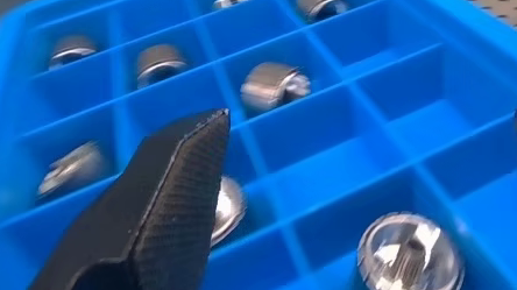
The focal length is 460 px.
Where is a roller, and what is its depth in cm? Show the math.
Position in the image: (408, 267)
Opposite edges: (360, 276), (464, 276)
Span in pixels = 464 - 360 = 104 px
Actual span ≈ 3.4 cm
Distance from the camera = focal length · actual span / span in pixels = 460 · 3.4 / 104 = 15.0 cm
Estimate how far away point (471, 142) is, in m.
0.18
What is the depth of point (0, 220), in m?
0.18
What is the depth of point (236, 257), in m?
0.16
